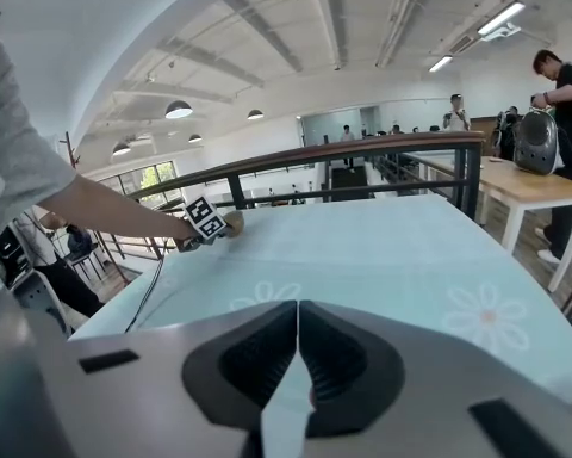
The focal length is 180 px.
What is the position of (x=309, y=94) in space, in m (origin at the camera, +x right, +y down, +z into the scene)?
(0.648, -3.978, 4.487)

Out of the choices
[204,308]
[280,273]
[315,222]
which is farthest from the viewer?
[315,222]

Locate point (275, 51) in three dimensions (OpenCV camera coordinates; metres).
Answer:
(-0.294, -3.876, 2.912)

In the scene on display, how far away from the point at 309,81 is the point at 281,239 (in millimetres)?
5763

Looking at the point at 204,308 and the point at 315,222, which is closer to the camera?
the point at 204,308

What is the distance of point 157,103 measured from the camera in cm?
335.9

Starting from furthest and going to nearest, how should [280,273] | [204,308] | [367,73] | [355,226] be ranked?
[367,73], [355,226], [280,273], [204,308]

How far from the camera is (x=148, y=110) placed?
11.268ft

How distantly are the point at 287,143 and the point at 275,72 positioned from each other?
2138 millimetres

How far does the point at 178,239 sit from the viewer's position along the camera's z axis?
452 mm

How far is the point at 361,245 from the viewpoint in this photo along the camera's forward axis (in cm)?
45.3

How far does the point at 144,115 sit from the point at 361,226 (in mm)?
5787

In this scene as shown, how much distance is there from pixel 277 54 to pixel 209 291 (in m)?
4.834

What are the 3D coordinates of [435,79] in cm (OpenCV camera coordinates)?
(430.0, -425.9, 315.4)

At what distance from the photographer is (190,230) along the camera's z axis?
461mm

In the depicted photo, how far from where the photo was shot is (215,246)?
66.0 centimetres

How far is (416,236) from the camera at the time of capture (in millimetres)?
413

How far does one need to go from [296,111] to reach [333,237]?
5550 mm

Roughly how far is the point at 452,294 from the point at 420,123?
6.093 m

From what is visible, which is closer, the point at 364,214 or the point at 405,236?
the point at 405,236

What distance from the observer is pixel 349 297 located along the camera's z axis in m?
0.302

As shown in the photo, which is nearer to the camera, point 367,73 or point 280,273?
point 280,273

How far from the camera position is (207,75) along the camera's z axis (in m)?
3.156
